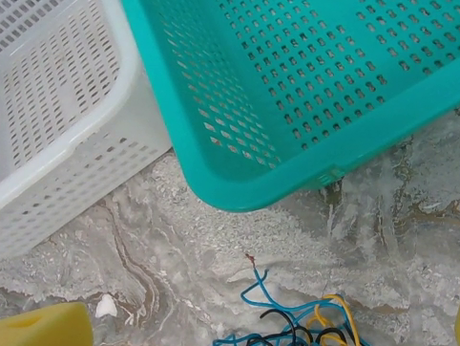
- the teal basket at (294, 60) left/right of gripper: right
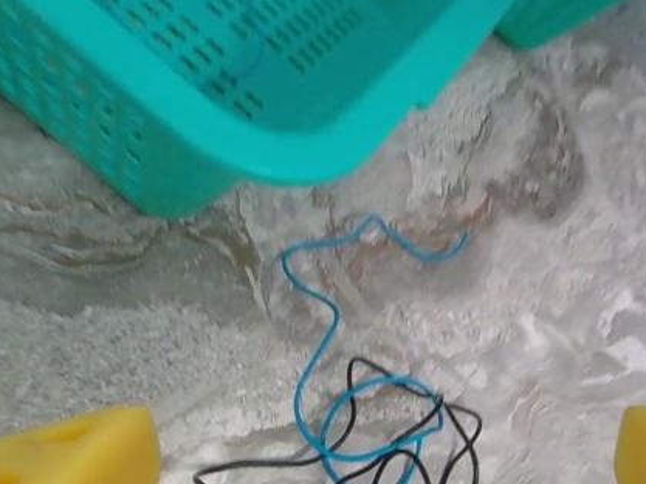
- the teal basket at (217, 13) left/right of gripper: left
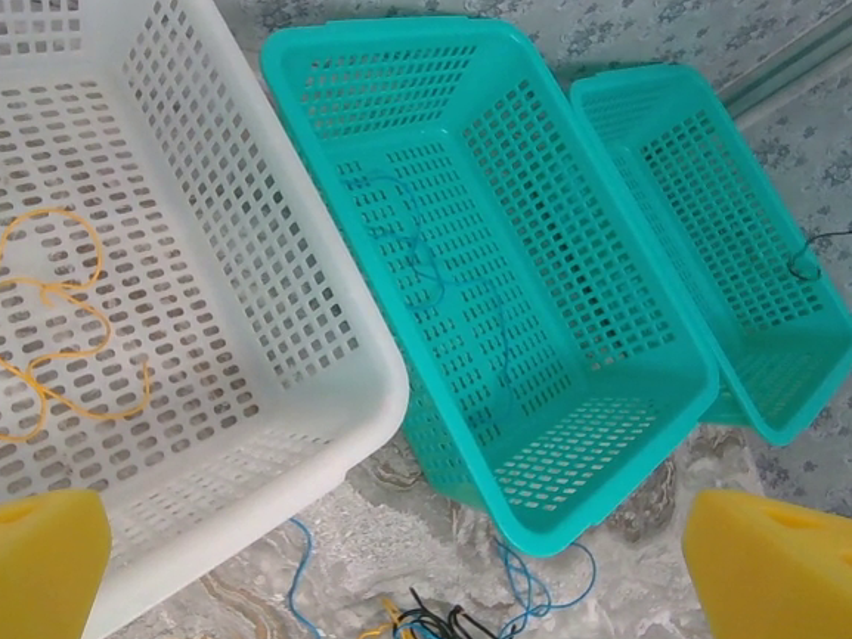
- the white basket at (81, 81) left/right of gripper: left
